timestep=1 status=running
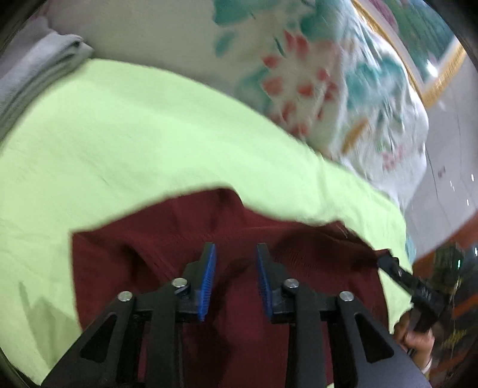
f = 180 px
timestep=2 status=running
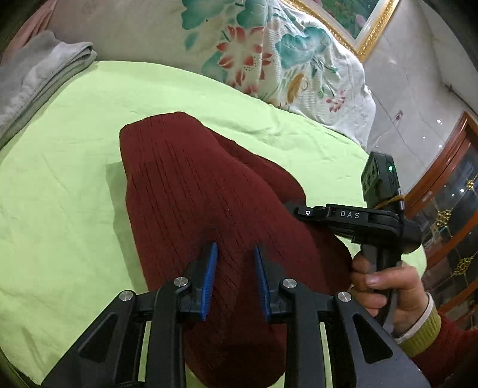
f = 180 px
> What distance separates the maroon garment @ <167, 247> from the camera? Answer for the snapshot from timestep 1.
approx. 14.4cm
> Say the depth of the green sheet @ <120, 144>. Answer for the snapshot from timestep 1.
approx. 17.6cm
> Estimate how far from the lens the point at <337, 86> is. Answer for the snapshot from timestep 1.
approx. 27.6cm
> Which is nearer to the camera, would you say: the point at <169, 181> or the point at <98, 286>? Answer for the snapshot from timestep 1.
the point at <98, 286>
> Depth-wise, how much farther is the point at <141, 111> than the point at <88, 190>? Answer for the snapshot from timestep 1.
approx. 6.3cm
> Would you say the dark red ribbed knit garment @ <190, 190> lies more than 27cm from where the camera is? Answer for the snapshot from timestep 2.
no
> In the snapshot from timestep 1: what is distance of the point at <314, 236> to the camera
approx. 21.1cm
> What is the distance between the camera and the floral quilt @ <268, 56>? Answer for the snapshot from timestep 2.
approx. 41.6cm
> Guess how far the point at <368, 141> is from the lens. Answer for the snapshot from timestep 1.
approx. 39.9cm
